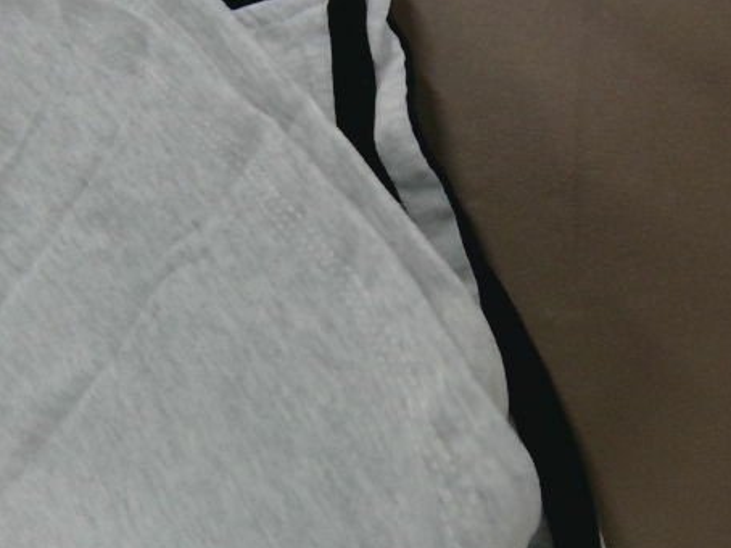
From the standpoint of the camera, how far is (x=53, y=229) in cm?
21.9

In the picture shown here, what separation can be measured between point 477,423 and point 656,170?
73 mm

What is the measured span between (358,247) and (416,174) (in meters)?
0.023

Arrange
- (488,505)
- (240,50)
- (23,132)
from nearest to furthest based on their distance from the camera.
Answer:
(488,505) < (240,50) < (23,132)

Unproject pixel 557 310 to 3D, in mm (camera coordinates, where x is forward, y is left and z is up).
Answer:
(181, -47, -9)

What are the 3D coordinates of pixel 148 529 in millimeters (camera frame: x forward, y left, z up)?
(215, 61, -72)

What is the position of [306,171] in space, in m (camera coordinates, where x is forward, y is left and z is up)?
(0.190, 0.015, 0.026)

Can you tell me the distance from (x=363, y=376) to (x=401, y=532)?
0.039 m

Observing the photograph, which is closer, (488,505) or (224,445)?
(488,505)

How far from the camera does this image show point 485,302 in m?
0.185

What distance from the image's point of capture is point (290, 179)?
0.627 ft

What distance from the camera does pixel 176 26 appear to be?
0.660 feet

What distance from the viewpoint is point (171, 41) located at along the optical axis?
0.201m

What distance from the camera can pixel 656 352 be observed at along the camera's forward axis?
174mm

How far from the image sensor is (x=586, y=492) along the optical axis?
0.181 m

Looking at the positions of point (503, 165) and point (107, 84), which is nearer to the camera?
point (503, 165)

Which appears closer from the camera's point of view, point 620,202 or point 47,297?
point 620,202

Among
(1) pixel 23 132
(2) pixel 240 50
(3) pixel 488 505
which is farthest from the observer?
(1) pixel 23 132

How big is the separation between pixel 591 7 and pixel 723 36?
0.100 ft

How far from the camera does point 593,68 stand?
176 mm

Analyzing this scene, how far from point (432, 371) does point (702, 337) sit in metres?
0.064

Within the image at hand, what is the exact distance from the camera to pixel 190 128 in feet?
0.658
